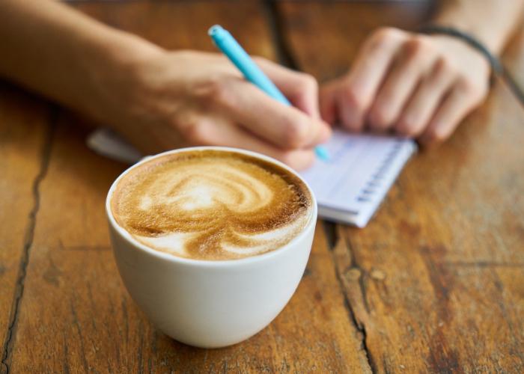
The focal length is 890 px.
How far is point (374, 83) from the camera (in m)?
0.641
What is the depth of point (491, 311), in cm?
47.8
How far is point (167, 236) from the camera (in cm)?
40.8
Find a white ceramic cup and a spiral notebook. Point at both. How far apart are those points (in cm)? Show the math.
White ceramic cup: pixel (210, 283), depth ≈ 39.5 cm
Spiral notebook: pixel (328, 178), depth ≈ 57.5 cm
Offset across the image ≈ 8.1 cm
Depth offset = 57.5 − 39.5 = 18.0 cm
Distance = √(offset across the image² + depth offset²) = √(8.1² + 18.0²) = 19.7 cm
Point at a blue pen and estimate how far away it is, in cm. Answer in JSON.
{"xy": [251, 71], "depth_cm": 54.2}
